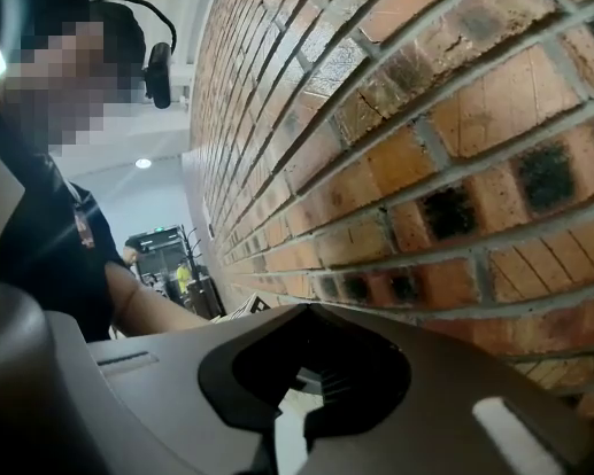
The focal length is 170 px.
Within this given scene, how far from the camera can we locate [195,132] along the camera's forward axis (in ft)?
3.37

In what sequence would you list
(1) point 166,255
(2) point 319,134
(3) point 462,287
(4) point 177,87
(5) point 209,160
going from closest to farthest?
(3) point 462,287 < (2) point 319,134 < (5) point 209,160 < (4) point 177,87 < (1) point 166,255

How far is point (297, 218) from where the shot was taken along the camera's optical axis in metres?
0.28

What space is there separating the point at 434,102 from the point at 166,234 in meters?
6.02

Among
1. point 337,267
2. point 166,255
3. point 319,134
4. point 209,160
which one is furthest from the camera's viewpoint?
point 166,255

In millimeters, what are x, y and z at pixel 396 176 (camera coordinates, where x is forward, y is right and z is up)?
(134, 89, 54)

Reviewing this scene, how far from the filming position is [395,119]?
0.378 ft

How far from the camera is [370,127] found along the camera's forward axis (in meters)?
0.14

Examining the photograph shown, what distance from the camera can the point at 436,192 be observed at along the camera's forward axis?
0.11 meters

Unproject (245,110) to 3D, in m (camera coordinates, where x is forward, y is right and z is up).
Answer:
(0.331, -0.124, 0.288)

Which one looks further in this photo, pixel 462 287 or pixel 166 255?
pixel 166 255

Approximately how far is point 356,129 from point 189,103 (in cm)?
196.5

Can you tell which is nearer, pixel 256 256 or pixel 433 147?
pixel 433 147

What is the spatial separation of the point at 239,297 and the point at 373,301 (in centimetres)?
100.5

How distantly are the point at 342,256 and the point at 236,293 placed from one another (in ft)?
3.47

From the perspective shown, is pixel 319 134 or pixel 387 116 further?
pixel 319 134

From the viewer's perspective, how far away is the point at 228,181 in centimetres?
56.5

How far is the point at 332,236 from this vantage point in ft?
0.74

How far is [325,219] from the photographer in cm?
22.8

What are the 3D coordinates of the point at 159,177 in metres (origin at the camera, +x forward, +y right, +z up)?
(4.406, -4.288, 1.753)

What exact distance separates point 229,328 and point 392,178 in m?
0.16

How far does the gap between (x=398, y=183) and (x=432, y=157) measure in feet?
0.12

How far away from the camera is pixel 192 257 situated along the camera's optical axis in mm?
1816
